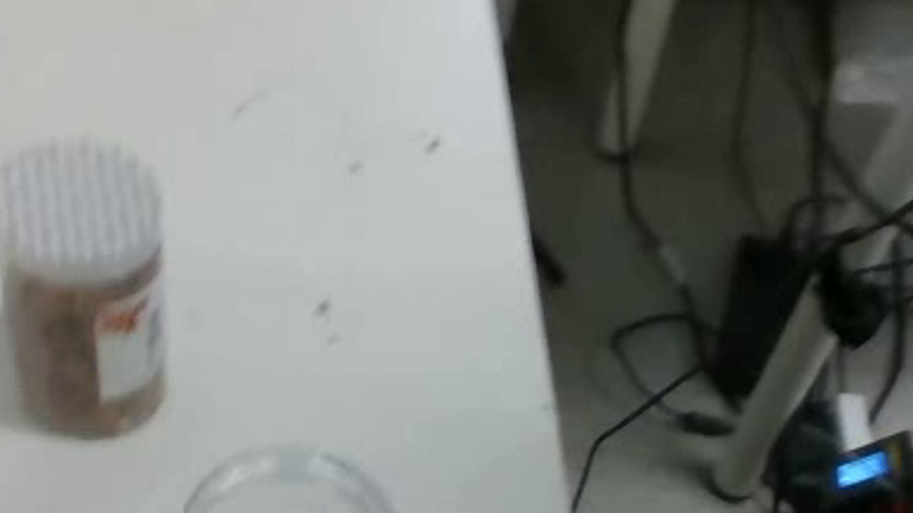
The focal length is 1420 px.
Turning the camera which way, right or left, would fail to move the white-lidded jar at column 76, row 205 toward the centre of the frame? Right.
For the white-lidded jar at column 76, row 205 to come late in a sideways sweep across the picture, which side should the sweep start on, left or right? Right.
